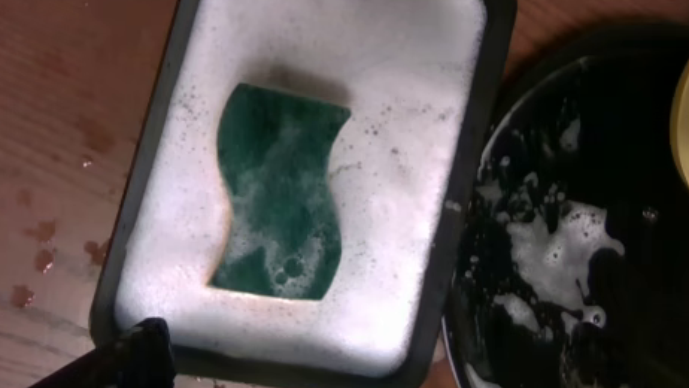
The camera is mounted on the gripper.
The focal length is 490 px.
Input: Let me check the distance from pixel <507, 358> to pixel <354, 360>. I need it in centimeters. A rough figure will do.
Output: 11
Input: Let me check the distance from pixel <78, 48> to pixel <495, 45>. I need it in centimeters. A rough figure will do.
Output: 25
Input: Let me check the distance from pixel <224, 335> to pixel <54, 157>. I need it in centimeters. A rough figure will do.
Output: 14
